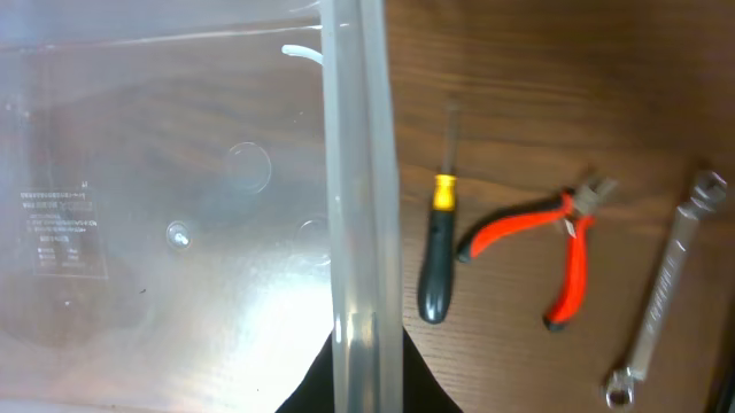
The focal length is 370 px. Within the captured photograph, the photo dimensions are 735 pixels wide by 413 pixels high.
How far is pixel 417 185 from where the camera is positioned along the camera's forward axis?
0.257m

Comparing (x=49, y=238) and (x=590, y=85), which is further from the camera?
(x=49, y=238)

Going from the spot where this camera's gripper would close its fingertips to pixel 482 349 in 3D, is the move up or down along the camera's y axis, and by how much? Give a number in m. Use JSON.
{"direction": "down", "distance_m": 0.067}

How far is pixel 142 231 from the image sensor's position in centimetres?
27.9

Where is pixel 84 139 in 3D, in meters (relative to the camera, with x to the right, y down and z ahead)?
(-0.209, -0.049, 0.276)

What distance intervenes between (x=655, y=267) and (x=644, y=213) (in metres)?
0.037

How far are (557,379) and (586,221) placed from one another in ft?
0.368

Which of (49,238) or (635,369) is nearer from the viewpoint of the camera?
(635,369)

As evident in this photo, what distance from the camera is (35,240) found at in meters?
0.288

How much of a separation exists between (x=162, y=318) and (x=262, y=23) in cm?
23.1

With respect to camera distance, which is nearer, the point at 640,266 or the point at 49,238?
the point at 640,266

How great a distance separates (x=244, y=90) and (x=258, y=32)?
0.040 m

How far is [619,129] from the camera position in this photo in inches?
9.47

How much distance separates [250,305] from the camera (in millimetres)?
277

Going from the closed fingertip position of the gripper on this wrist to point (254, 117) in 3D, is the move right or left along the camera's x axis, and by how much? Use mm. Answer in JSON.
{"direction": "left", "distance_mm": 77}

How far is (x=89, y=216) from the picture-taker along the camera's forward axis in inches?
11.09

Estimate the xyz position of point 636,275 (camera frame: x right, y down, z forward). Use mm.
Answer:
(183, 48, 247)

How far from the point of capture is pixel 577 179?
0.807 feet

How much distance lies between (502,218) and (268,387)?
0.213 metres

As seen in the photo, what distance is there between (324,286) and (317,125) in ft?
0.374

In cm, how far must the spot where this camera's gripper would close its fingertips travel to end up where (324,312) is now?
18.4

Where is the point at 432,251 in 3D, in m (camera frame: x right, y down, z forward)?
(0.045, 0.031, 0.248)

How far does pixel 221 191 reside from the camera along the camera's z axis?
10.64 inches

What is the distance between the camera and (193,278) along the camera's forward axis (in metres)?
0.279

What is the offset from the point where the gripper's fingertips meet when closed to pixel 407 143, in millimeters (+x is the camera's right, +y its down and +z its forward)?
(30, -77, 160)
